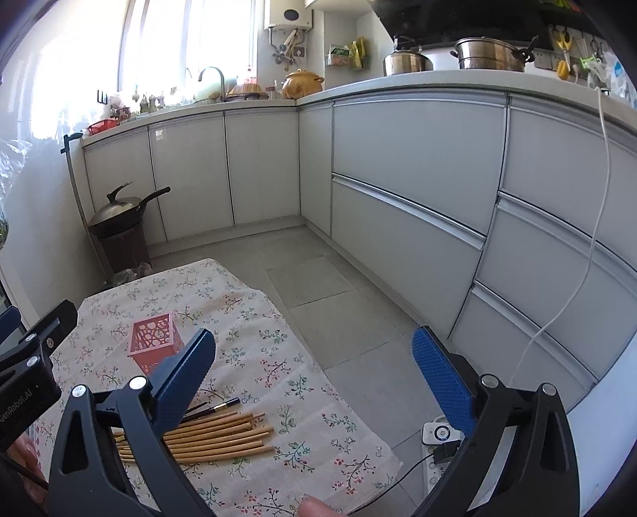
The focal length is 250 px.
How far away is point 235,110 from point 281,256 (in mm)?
809

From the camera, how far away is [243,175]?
1231 mm

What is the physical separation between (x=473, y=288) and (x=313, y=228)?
1.06 metres

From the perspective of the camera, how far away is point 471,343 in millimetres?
536

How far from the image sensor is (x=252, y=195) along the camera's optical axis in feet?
4.31

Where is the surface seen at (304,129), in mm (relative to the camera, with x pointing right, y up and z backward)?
(-56, 712, -1168)

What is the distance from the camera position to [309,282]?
1.04m

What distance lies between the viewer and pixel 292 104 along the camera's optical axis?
112.1 cm

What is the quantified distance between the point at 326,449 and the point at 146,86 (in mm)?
2153

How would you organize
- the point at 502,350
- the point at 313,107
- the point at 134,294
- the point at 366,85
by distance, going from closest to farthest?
the point at 502,350
the point at 134,294
the point at 366,85
the point at 313,107

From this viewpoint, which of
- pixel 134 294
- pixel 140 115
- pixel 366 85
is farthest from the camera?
pixel 140 115

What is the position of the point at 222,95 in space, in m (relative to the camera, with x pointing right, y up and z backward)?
(-0.599, 1.092, -1.242)

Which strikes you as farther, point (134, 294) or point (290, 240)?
point (290, 240)

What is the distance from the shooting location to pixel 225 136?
1.08 meters

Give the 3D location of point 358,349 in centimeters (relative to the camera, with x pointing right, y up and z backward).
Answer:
(13.5, -26.9, -72.7)

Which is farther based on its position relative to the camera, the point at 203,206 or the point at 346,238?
the point at 203,206

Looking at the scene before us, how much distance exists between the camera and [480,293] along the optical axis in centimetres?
49.4

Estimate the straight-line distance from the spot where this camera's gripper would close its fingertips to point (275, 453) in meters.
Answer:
0.25

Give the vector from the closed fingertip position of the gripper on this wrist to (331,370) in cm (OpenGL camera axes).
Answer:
(4.8, -27.1, -53.2)

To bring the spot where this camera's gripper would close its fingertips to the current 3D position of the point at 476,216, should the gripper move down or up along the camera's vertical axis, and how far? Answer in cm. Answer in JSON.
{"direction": "up", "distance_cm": 14.4}

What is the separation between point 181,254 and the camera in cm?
125.4

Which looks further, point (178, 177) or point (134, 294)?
point (178, 177)

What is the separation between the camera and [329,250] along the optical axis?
1.29 metres

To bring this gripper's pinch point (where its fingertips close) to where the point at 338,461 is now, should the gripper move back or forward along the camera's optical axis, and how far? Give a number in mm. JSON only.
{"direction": "forward", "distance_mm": 105}

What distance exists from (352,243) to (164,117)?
3.653 feet

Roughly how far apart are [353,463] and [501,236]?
19.84 inches

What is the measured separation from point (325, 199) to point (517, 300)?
37.06 inches
